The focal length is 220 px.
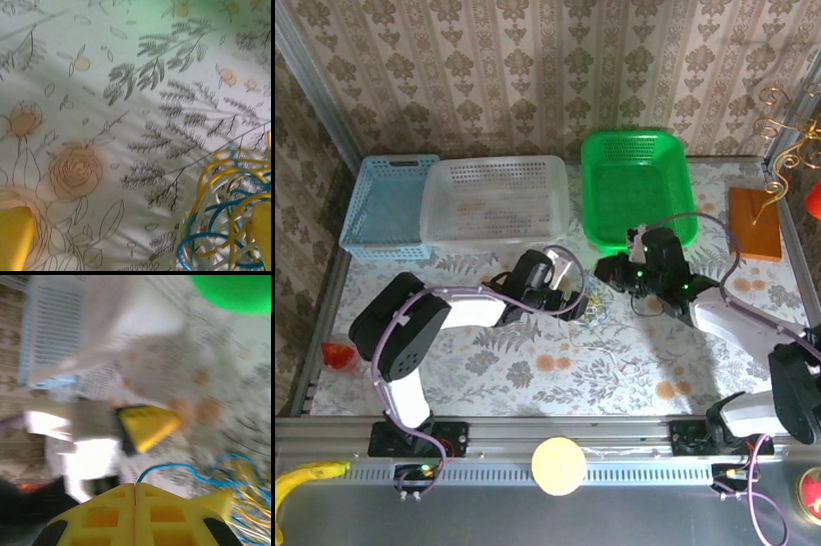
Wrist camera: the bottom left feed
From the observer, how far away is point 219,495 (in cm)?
15.8

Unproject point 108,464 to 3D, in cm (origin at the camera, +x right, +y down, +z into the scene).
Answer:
(-1.8, 3.7, 15.0)

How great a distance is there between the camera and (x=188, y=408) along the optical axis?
24.6 cm

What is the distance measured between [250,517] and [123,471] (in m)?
0.189

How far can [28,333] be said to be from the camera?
43.0 cm

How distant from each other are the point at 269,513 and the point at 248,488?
0.074ft

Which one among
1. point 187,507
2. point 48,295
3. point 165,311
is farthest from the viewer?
point 48,295

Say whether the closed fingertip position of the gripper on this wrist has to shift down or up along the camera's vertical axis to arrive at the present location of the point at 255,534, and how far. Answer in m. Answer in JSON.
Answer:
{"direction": "down", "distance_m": 0.068}

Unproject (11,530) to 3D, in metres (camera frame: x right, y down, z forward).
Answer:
(-0.085, 0.083, 0.149)

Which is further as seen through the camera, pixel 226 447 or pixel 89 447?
pixel 226 447

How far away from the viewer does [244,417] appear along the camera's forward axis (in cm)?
19.6

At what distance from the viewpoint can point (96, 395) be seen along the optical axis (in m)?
0.420

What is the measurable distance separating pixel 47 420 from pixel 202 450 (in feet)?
0.508

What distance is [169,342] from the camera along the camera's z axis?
0.275 meters

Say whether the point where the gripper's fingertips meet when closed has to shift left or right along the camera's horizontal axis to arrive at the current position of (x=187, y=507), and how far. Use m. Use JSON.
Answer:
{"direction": "right", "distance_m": 0.017}

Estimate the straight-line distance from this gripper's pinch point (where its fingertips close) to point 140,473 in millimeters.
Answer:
216

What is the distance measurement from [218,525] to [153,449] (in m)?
0.227

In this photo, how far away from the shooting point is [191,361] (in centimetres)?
24.6

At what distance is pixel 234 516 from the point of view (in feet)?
0.650

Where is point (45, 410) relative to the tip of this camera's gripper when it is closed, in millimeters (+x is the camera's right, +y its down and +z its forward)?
(-61, -36, 56)

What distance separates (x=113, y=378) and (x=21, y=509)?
0.253 metres

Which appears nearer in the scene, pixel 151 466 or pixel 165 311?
pixel 165 311

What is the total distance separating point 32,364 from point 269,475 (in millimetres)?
418

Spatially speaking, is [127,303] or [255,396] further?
[255,396]

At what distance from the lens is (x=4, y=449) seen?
645mm

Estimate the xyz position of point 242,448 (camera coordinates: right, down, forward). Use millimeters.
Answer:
(95, 33, 196)

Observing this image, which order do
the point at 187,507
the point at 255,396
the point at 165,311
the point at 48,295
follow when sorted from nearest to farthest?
the point at 187,507, the point at 255,396, the point at 165,311, the point at 48,295
